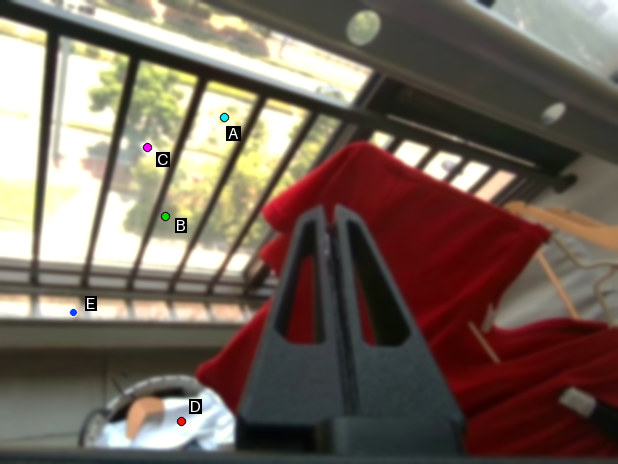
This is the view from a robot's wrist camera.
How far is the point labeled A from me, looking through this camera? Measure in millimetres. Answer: 973 mm.
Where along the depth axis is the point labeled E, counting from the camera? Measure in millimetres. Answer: Its depth is about 1164 mm.
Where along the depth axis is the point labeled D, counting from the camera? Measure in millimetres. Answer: About 1078 mm.
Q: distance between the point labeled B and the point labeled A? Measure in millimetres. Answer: It comes to 351 mm.
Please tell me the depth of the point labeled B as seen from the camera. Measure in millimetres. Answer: 1154 mm or so.
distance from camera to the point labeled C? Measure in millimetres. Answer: Roughly 979 mm from the viewpoint.
